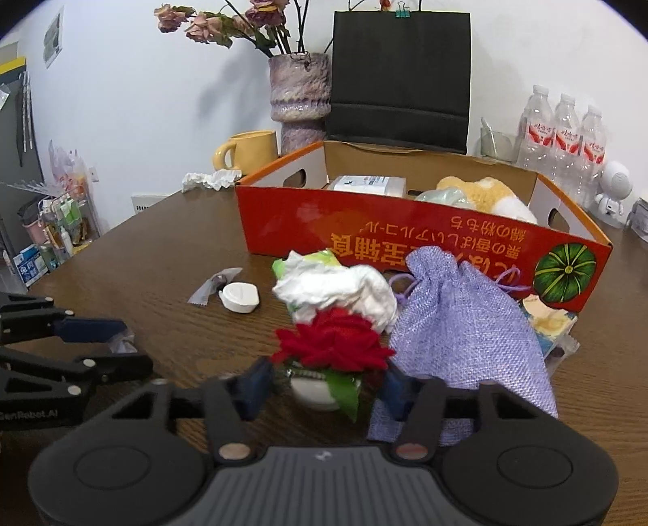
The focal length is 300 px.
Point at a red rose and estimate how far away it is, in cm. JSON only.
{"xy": [340, 340], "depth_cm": 12.0}
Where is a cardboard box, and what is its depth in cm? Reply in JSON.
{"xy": [374, 231], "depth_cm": 22.8}
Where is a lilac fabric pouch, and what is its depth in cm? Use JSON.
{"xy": [462, 331], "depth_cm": 15.2}
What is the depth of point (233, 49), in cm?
58.4
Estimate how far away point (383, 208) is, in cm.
21.3
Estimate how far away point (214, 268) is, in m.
0.274
